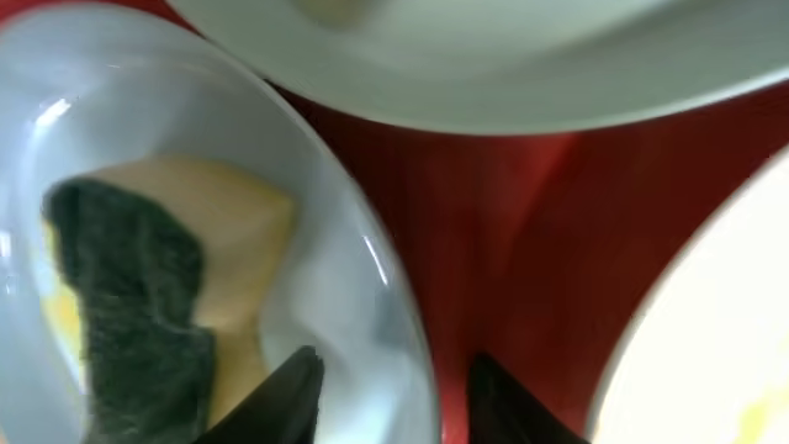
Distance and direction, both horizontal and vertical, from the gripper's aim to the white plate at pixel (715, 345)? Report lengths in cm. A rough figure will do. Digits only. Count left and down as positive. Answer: [-6, -2]
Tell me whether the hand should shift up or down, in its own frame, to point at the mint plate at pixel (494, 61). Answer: up
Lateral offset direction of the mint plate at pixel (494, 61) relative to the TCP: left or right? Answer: right
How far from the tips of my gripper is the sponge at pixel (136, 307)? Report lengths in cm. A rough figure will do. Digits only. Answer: 6
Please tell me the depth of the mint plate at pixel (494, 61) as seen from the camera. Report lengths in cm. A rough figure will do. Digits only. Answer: 8
